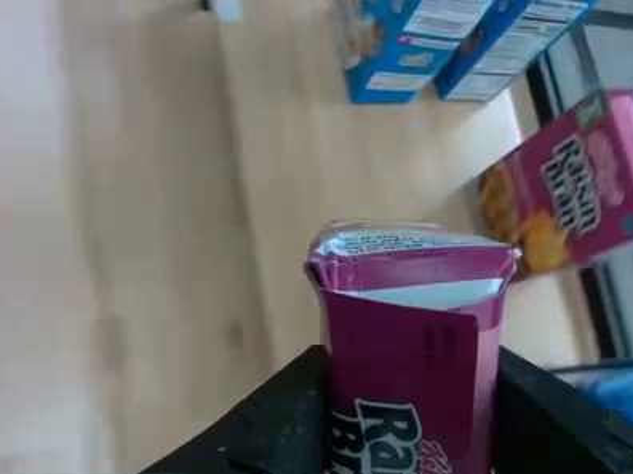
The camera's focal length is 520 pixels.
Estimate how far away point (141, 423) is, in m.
0.286
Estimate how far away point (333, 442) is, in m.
0.090
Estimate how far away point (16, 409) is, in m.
0.266
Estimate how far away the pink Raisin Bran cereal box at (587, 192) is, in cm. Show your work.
Actual size ≈ 7.3 cm
Endpoints: (564, 114), (606, 255)
Size in the image = sqrt((606 - 564)^2 + (255 - 114)^2) = 147 px
Depth = focal length * actual size / size in the image = 520 * 7.3 / 147 = 25.8 cm
